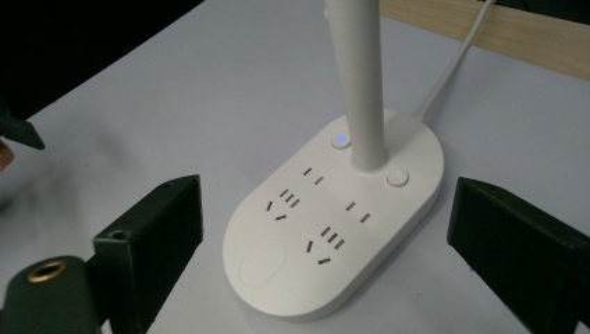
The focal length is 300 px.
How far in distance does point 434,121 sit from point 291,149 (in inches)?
5.01

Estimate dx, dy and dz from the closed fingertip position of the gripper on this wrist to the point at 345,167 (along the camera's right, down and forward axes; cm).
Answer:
(2.9, -0.6, 11.0)

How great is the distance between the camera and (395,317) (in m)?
0.189

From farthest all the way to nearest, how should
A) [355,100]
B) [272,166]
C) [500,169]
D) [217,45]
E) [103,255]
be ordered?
[217,45] → [272,166] → [500,169] → [355,100] → [103,255]

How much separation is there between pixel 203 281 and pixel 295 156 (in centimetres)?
12.3

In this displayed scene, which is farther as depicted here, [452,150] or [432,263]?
[452,150]

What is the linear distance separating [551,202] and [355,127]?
144 mm

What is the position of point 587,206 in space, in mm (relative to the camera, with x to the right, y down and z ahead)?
(187, 25, 192)

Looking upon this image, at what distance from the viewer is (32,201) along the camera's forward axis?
34.9 cm

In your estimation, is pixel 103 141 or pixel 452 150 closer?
pixel 452 150

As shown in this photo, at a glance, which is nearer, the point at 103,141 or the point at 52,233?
the point at 52,233

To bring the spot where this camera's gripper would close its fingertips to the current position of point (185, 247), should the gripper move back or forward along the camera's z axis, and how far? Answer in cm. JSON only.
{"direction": "back", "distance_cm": 2.8}

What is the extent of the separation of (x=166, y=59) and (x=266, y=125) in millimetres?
234

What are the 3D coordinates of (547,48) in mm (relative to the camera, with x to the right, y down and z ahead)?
(222, -104, 264)

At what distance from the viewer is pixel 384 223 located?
193 millimetres

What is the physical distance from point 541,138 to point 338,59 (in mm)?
183

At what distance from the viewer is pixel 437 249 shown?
0.204 metres

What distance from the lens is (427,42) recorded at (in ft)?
1.009

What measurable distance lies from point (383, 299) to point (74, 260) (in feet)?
0.602

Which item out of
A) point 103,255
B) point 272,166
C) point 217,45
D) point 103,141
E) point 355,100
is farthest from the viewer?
point 217,45

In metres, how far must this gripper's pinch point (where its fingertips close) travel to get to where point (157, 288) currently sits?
0.062

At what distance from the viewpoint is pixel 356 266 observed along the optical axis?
0.602 feet

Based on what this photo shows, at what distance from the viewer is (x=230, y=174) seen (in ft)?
0.947

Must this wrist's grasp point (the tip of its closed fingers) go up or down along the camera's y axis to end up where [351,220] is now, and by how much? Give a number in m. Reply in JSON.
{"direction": "down", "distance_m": 0.029}

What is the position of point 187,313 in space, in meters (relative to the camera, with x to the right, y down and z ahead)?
(-0.081, 0.112, 0.228)

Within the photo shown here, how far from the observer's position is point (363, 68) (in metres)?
0.143

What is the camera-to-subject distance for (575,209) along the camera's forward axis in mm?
193
